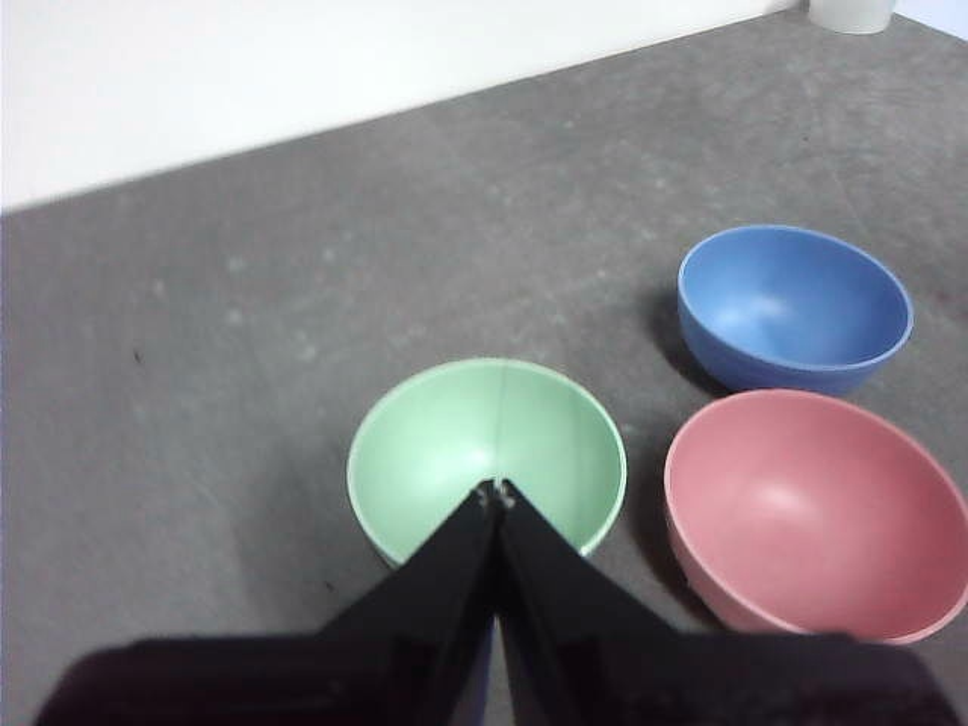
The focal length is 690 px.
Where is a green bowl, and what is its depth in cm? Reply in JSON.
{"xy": [462, 424], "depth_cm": 43.2}
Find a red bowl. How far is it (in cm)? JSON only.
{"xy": [819, 521], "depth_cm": 40.9}
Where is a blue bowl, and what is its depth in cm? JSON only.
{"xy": [784, 306], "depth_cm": 53.1}
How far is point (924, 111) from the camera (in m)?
0.771
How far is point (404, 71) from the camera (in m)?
0.780
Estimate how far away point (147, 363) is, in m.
0.524
